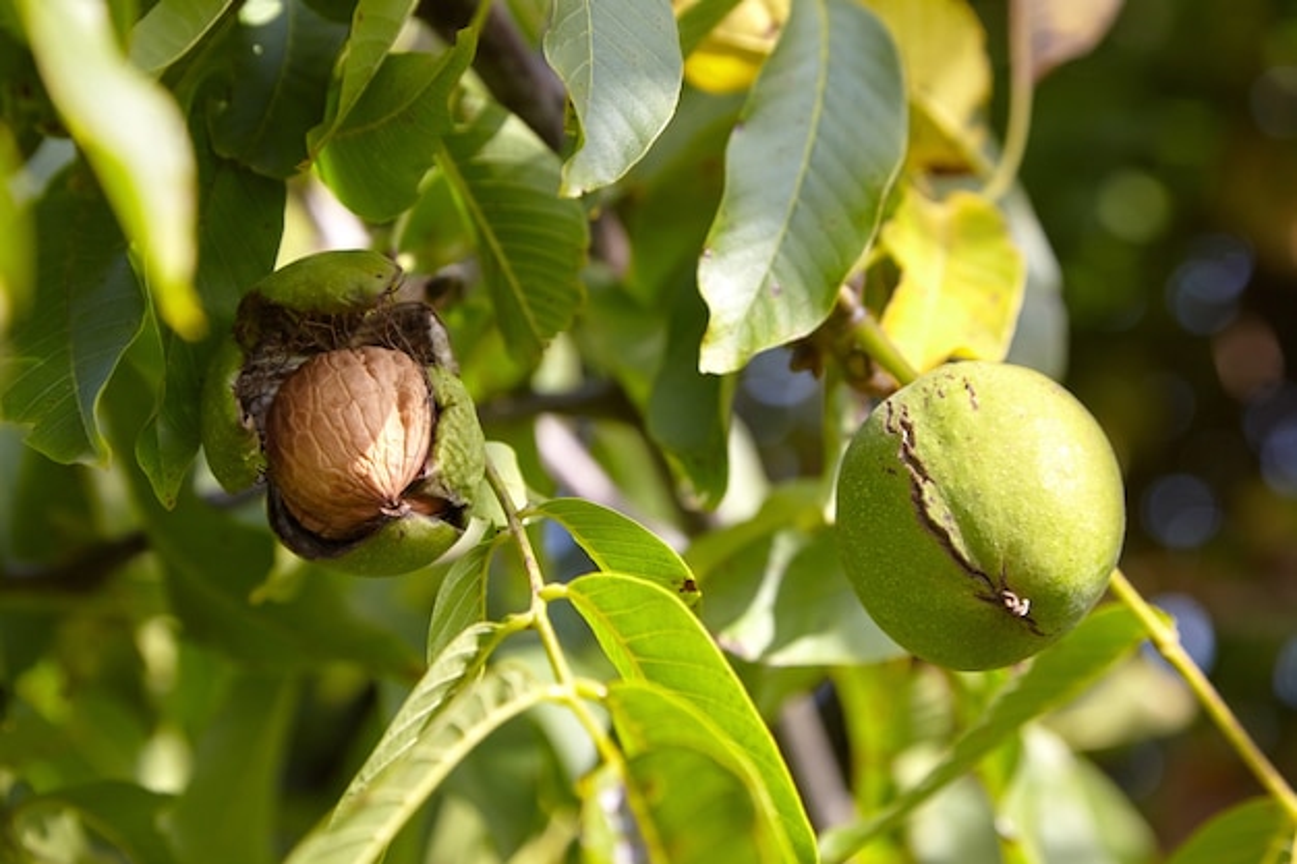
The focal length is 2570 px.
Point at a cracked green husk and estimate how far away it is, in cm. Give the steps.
Position in the image: (978, 514)
Edges: (956, 668), (1003, 365)
Apparent size = sqrt((1003 - 956)^2 + (668 - 365)^2) = 307 px
Real size: about 5.2 cm
Distance = focal length * real size / apparent size = 2570 * 5.2 / 307 = 43.5 cm
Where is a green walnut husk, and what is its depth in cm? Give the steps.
Position in the image: (282, 351)
Edges: (278, 272), (419, 566)
Apparent size = sqrt((419 - 278)^2 + (566 - 272)^2) = 326 px
Real size: about 5.5 cm
Distance = focal length * real size / apparent size = 2570 * 5.5 / 326 = 43.4 cm
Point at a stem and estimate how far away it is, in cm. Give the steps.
Position in the image: (545, 626)
Edges: (487, 461), (606, 761)
Apparent size = sqrt((606 - 487)^2 + (761 - 461)^2) = 323 px
Real size: about 5.1 cm
Distance = focal length * real size / apparent size = 2570 * 5.1 / 323 = 40.6 cm
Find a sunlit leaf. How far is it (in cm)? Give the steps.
Position in the image: (218, 286)
Edges: (156, 494), (247, 170)
Apparent size = sqrt((247 - 156)^2 + (494 - 170)^2) = 337 px
Real size: about 6.0 cm
Distance = focal length * real size / apparent size = 2570 * 6.0 / 337 = 45.8 cm
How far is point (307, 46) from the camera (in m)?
0.477
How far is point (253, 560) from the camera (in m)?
0.581
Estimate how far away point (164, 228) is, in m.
0.296
